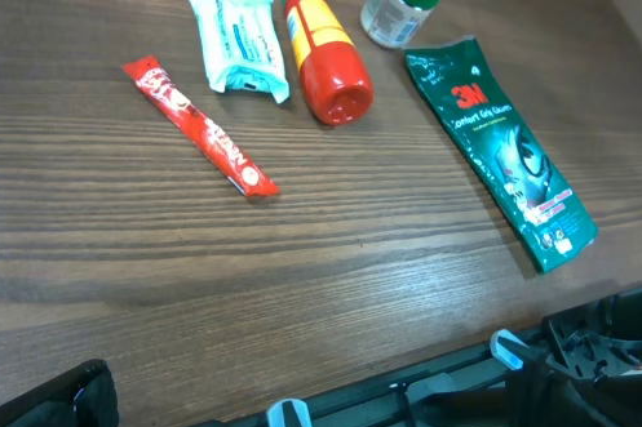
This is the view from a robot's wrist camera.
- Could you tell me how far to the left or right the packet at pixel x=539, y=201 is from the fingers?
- right 24.3 centimetres
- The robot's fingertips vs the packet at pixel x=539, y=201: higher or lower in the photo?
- lower
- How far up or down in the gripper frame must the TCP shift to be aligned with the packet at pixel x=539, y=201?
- down 9.8 centimetres
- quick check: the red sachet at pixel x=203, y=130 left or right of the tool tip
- left
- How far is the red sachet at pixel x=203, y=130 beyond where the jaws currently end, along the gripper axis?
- 26.1 centimetres
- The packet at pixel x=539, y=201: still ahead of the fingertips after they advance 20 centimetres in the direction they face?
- yep
